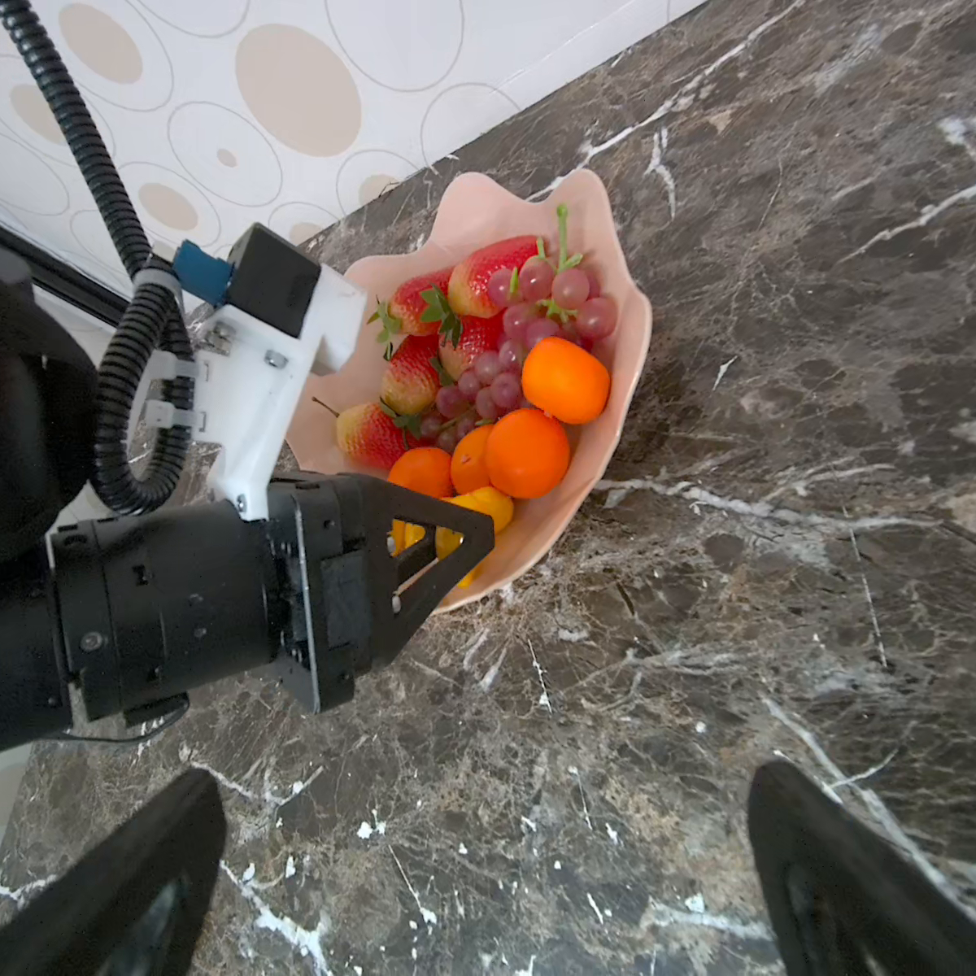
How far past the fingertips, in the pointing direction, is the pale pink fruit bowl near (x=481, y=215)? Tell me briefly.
Approx. 0.304m.
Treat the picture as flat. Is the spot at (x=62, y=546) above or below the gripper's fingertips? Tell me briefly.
The spot at (x=62, y=546) appears above the gripper's fingertips in the picture.
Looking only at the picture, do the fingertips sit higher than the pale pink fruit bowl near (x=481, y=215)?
No.
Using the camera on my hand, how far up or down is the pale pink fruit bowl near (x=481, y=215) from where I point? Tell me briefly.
Offset is 0.073m up.
